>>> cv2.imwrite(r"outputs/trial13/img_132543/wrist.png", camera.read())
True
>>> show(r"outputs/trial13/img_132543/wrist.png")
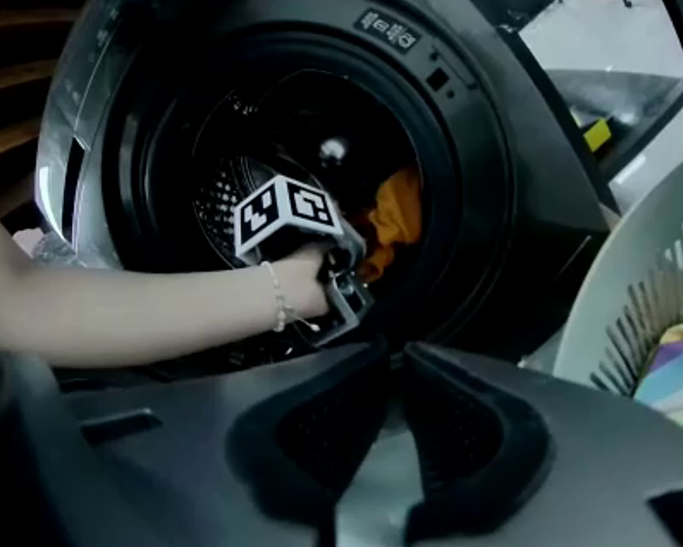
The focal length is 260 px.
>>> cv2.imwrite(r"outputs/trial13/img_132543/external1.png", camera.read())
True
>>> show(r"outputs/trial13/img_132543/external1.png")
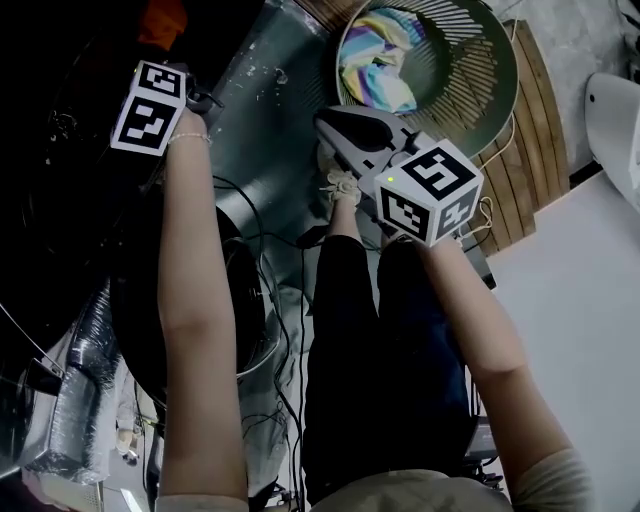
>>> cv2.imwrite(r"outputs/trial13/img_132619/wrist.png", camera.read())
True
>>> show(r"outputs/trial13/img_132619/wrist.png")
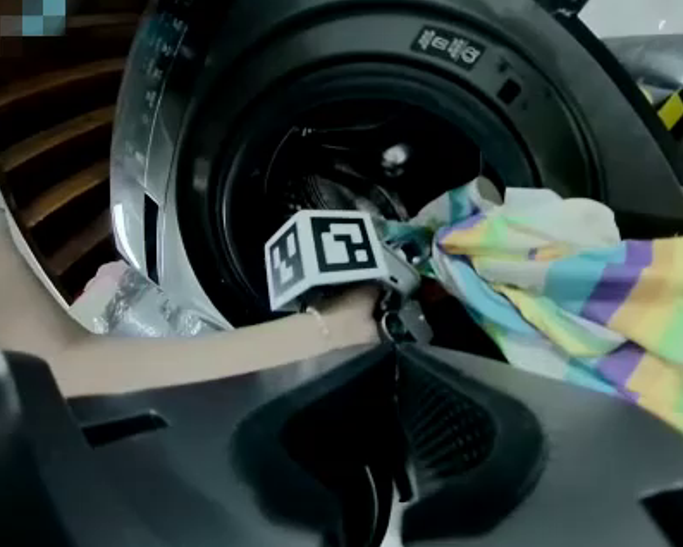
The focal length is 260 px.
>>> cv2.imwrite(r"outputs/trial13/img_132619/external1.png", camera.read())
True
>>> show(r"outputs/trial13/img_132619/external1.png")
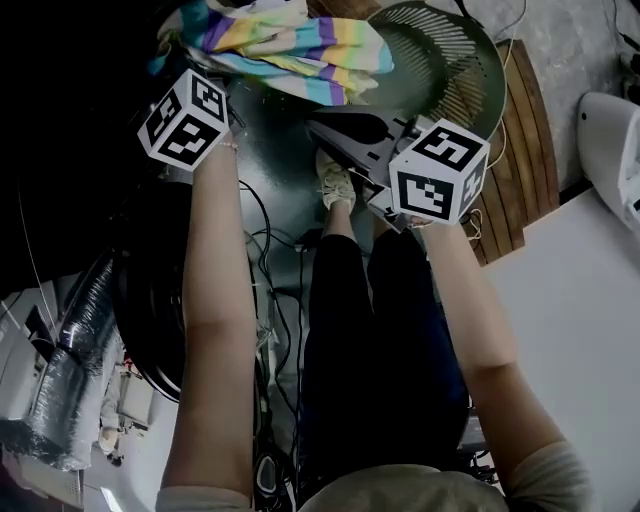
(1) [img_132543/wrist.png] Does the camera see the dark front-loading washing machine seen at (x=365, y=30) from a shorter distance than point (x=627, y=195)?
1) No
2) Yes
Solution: 2
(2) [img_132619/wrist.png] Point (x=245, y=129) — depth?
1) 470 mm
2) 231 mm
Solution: 2
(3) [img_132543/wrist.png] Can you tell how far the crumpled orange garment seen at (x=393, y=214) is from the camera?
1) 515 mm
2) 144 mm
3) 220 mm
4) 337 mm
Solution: 4
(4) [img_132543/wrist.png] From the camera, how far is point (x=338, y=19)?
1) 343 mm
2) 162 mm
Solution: 2
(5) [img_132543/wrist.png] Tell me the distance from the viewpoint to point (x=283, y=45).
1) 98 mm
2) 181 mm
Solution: 2
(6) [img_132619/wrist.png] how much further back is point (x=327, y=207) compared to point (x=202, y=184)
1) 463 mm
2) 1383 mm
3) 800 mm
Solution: 1
